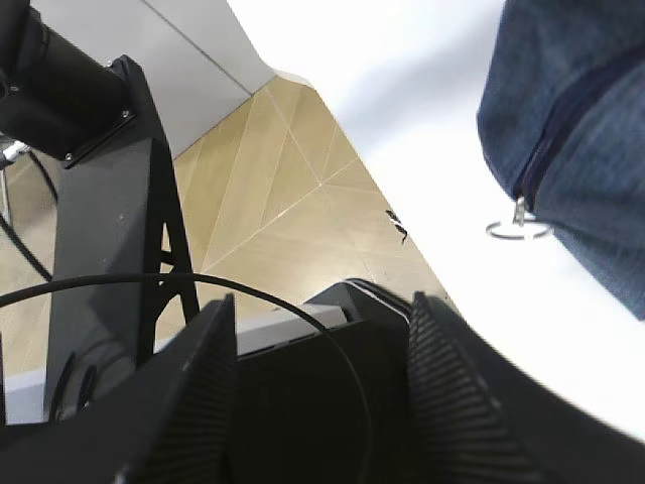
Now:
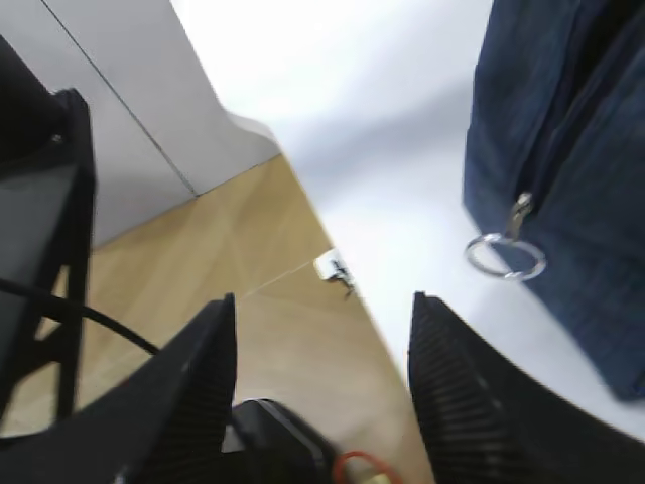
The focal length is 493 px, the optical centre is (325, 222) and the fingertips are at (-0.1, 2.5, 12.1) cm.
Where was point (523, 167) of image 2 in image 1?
[517, 181]
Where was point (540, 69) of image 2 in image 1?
[525, 122]
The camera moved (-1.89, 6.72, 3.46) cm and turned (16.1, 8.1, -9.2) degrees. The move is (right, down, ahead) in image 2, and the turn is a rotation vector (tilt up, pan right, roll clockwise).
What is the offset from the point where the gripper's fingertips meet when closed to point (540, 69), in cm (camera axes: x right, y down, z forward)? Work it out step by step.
Match in image 1: (525, 122)
Lens distortion: small
Corrected for the turn = (525, 122) rotated by (-16.1, -8.1, 9.2) degrees = (448, 289)
Shift in y = 289 − 69 = 220 px
Pixels from centre = 289 − 222 = 67 px
Depth = (focal length × move down − pixels from centre × move ahead) ÷ shift = (493 × 6.72 − 67 × 3.46) ÷ 220 = (3312.96 − 231.82) ÷ 220 = 3081.14 ÷ 220 = 14.0 cm
Right of the camera = (x − centre x) × depth ÷ focal length = (540 − 325) × 14.0 ÷ 493 = 6.1 cm
Down from the camera = (y − centre y) × depth ÷ focal length = (69 − 222) × 14.0 ÷ 493 = -4.3 cm
From the fingertips = (right, down, depth) − fingertips = (6.1, -4.3, 14.0) − (-0.1, 2.5, 12.1) = (6.2, -6.8, 1.9) cm
Would closing now pinch that exact spot? no
